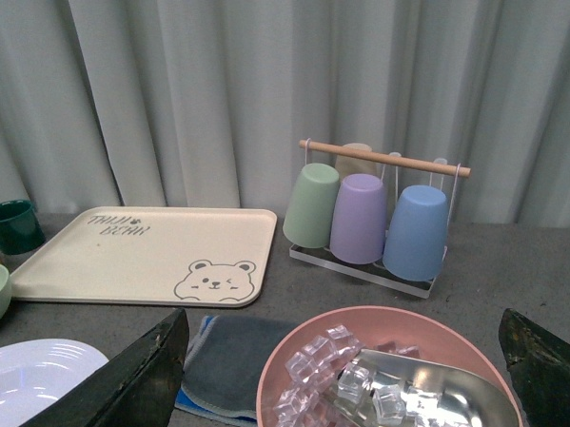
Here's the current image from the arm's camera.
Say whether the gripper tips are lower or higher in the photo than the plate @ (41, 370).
The gripper tips are higher in the photo.
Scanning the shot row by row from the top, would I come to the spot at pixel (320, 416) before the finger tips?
No.
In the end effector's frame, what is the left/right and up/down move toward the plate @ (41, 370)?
In the gripper frame, pointing the fingers straight at the plate @ (41, 370) calls for a shift of 29.7 cm left and 26.6 cm down.
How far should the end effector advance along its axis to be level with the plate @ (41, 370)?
The fingertips would draw even with the plate @ (41, 370) after a forward move of 20.3 cm.
